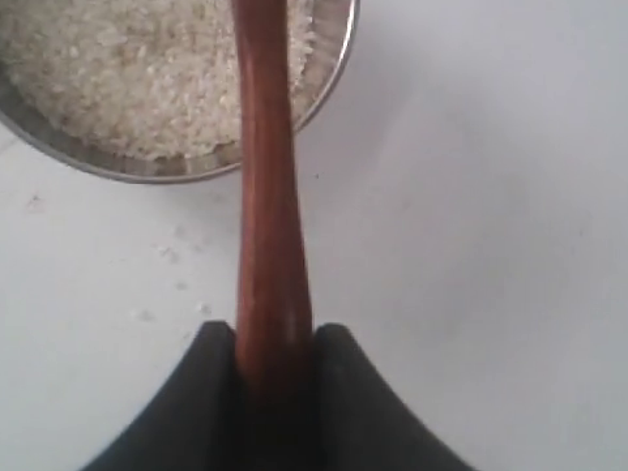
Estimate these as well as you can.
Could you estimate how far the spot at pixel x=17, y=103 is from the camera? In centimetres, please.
Looks like 21.8 centimeters.
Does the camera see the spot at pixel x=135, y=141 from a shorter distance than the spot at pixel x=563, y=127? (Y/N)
Y
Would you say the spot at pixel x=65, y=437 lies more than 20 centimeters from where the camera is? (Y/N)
Y
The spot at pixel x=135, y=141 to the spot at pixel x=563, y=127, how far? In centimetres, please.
Just about 22.6 centimeters.
